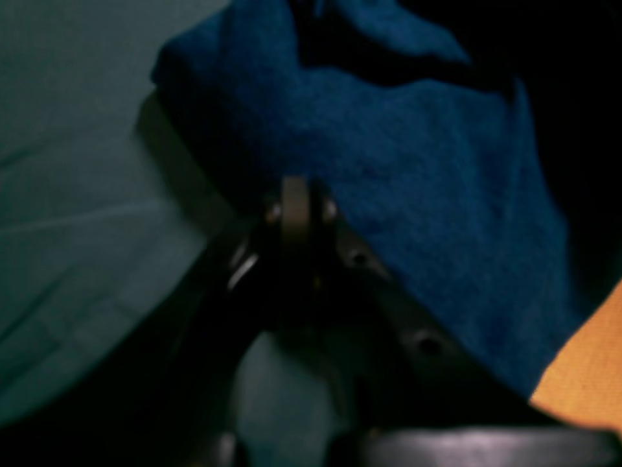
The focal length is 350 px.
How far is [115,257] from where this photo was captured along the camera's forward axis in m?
0.129

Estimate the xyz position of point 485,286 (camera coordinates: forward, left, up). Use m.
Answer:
(0.158, -0.077, -0.023)

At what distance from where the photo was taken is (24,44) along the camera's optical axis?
0.428ft

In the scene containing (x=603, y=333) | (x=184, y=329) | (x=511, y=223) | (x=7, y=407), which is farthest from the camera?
(x=603, y=333)

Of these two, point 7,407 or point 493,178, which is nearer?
point 7,407

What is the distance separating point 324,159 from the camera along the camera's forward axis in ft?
0.426

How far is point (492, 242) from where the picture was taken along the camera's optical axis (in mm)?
163

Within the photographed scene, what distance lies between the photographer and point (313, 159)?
129mm

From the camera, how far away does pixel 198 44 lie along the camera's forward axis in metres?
0.124

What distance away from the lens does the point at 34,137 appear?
12.7 centimetres

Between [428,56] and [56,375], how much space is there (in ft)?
0.630

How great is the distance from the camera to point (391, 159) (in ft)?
0.466

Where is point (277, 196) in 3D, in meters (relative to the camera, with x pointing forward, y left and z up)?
(0.104, 0.010, 0.011)

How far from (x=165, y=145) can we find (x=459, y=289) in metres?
0.135

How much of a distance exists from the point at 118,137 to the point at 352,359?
12.1 centimetres

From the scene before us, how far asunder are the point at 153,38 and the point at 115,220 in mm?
80

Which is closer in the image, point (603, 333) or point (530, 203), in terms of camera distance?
point (530, 203)

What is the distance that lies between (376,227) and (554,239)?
11.3cm

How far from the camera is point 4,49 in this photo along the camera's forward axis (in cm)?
12.8

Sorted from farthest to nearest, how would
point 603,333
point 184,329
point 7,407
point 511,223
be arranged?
point 603,333
point 511,223
point 7,407
point 184,329

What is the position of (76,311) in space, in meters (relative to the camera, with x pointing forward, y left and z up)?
(0.123, 0.084, -0.028)

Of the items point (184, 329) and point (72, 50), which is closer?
point (184, 329)

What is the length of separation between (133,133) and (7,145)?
0.043 m
